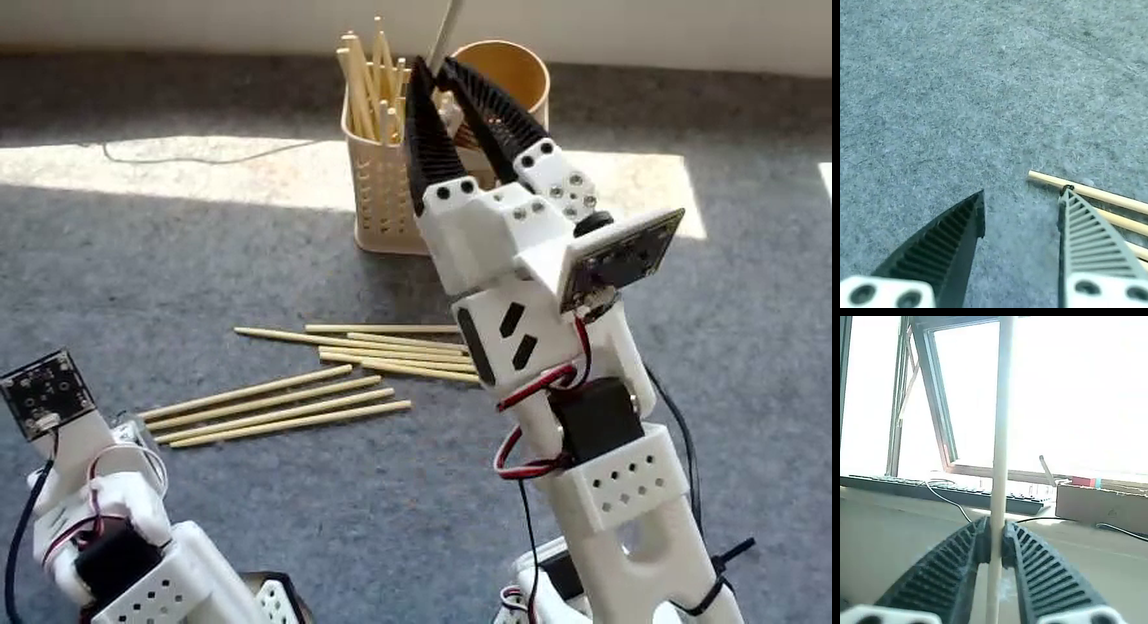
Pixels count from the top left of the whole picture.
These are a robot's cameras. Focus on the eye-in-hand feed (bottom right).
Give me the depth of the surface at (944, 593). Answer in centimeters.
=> 8.4 centimeters
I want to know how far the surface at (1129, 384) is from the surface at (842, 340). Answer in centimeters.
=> 62.8 centimeters
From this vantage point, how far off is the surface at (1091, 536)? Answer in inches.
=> 15.2 inches
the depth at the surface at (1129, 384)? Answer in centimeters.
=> 65.4 centimeters
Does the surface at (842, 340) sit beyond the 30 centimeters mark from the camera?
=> yes
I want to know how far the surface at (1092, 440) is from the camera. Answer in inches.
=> 29.5 inches
